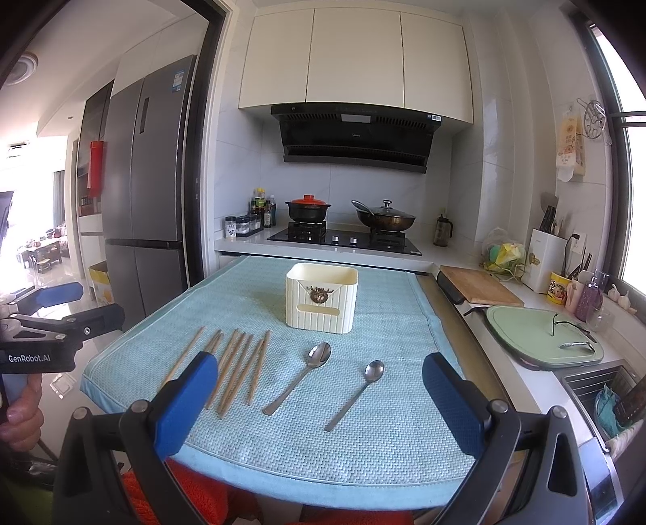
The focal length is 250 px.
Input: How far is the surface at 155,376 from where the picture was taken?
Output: Maybe 36.2 centimetres.
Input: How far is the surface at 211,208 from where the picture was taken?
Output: Maybe 104.9 centimetres.
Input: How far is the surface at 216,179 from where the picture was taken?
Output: Maybe 104.9 centimetres.
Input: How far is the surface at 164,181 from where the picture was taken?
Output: Maybe 101.0 centimetres.
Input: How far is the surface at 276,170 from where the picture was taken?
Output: Maybe 150.7 centimetres.
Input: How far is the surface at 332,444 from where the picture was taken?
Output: Maybe 28.9 centimetres.
